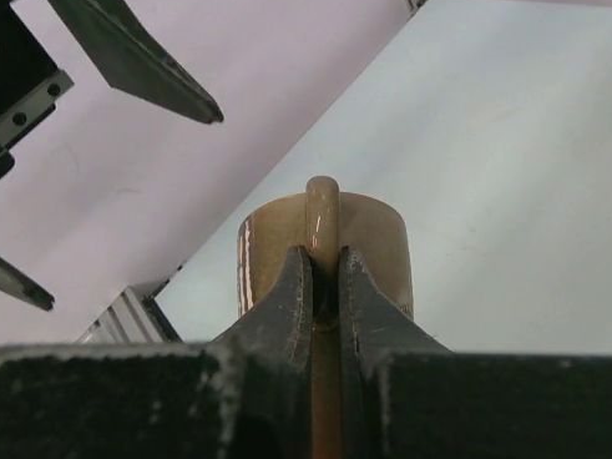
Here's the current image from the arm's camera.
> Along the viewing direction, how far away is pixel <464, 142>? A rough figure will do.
Depth: 61 cm.
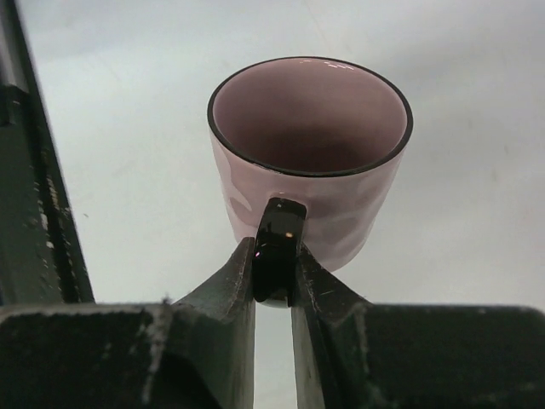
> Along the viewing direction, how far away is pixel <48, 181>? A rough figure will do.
Depth: 34 cm.
